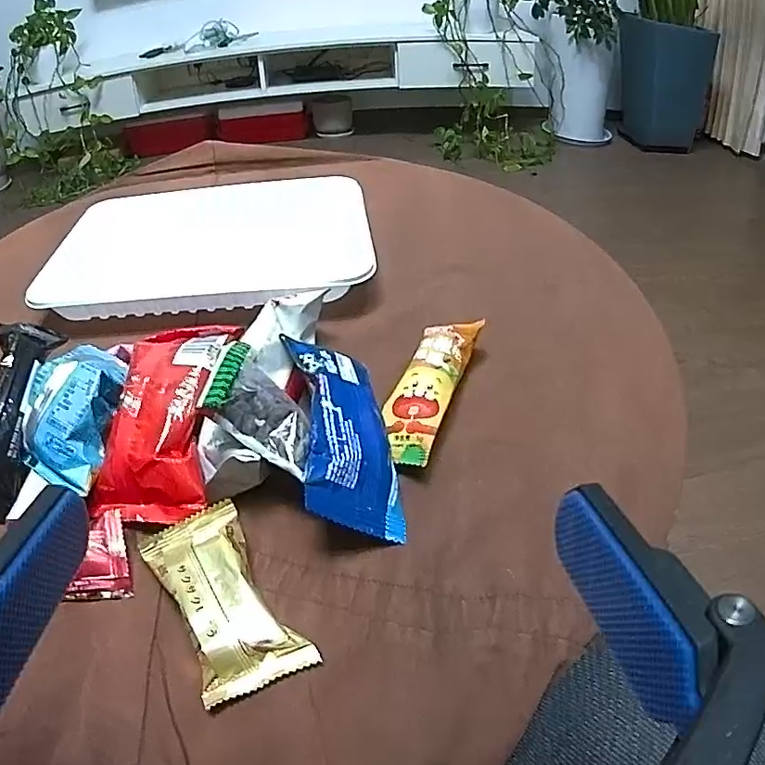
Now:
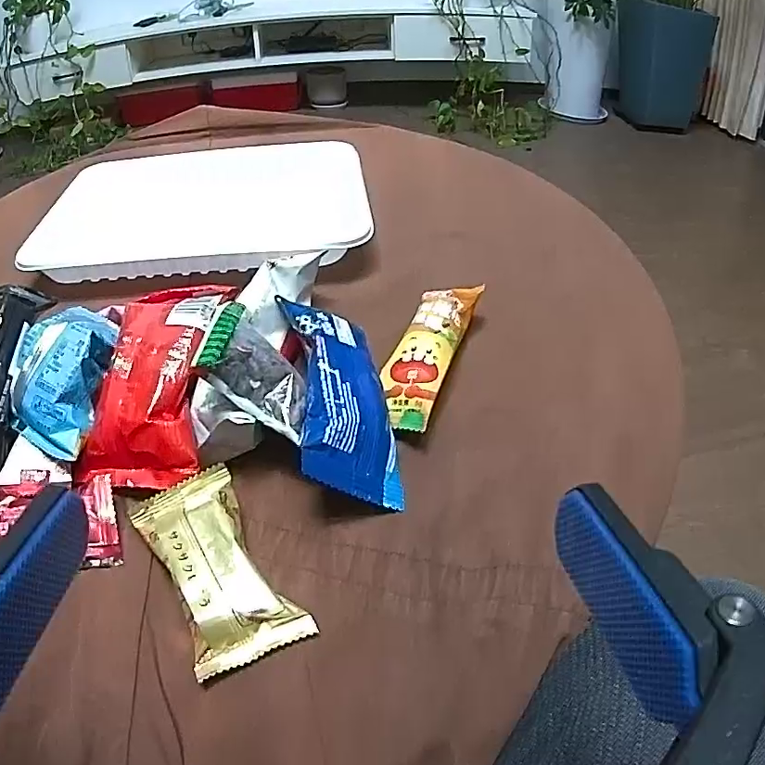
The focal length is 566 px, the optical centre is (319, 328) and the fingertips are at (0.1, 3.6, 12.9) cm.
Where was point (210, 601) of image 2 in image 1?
[217, 632]
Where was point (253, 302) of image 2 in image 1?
[258, 341]
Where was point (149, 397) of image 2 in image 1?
[157, 435]
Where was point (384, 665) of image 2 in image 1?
[386, 691]
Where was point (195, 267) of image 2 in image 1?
[201, 305]
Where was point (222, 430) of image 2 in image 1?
[228, 467]
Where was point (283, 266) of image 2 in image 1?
[287, 304]
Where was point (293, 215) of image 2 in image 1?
[297, 253]
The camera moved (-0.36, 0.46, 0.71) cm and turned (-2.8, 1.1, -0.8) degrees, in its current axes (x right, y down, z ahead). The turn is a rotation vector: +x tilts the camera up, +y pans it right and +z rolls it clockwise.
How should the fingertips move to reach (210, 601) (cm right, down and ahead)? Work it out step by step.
Same point in image 1: (217, 632)
Lens distortion: too large to triangulate
Depth ≈ 18.0 cm
Right of the camera ≈ -3.9 cm
Down from the camera ≈ 9.6 cm
From the fingertips = (right, down, depth) - fingertips = (-3.9, 9.6, 18.0) - (0.1, 3.6, 12.9) = (-4.0, 6.0, 5.1) cm
If I closed now, would that point be between the fingertips? no
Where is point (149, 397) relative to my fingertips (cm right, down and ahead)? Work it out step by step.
Same point in image 1: (157, 435)
Lens distortion: small
Corrected for the turn = (157, 435) rotated by (2.8, -1.1, 0.8) degrees = (145, 405)
Parallax in y = 405 - 397 = 8 px, too small to triangulate
Depth ≈ 21.0 cm
Right of the camera ≈ -6.6 cm
Down from the camera ≈ 2.6 cm
From the fingertips = (right, down, depth) - fingertips = (-6.6, 2.6, 21.0) - (0.1, 3.6, 12.9) = (-6.7, -1.0, 8.1) cm
If I closed now, would that point be between the fingertips? no
